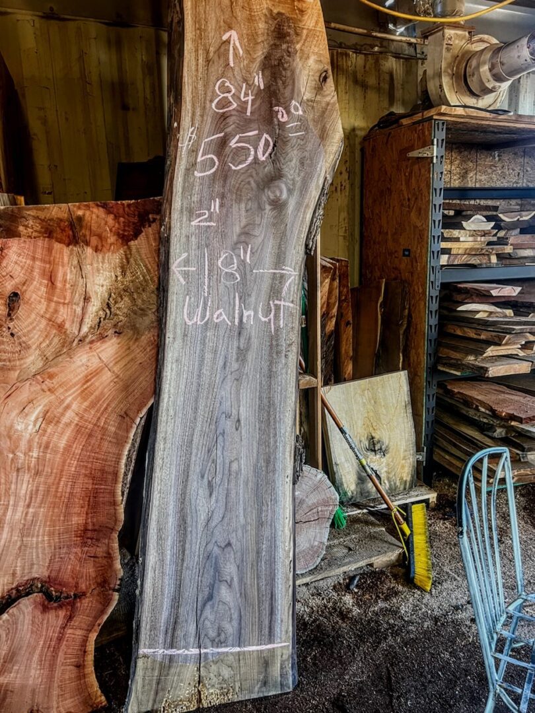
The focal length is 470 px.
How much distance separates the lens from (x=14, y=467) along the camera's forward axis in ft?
3.87

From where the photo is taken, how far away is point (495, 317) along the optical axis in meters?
2.30

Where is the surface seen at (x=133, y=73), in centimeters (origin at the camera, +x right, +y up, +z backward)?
(-62, 131, -217)

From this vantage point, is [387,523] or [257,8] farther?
[387,523]

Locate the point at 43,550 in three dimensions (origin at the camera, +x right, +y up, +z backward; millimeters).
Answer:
(-580, -503, -1220)

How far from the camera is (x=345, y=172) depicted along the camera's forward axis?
2633 mm

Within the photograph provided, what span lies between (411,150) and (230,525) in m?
1.86

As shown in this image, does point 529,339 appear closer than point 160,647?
No

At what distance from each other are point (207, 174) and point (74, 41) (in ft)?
4.74

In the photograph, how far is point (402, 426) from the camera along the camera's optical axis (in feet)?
7.61

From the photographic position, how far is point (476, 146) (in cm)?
256

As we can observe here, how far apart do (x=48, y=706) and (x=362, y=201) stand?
8.41 ft

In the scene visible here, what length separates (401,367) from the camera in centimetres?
240

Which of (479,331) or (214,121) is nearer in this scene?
(214,121)

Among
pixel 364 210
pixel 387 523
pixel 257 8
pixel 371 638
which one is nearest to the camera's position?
pixel 257 8

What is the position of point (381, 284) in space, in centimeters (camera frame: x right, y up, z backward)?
(59, 37, -241)

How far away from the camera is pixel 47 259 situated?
1.18 metres

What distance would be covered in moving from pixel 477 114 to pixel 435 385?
4.10ft

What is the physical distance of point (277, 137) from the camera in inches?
47.8

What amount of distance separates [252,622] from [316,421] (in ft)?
2.77

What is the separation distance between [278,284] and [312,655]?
117 centimetres

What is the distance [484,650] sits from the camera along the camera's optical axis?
987 mm

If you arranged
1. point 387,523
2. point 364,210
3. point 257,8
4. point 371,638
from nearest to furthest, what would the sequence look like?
point 257,8
point 371,638
point 387,523
point 364,210
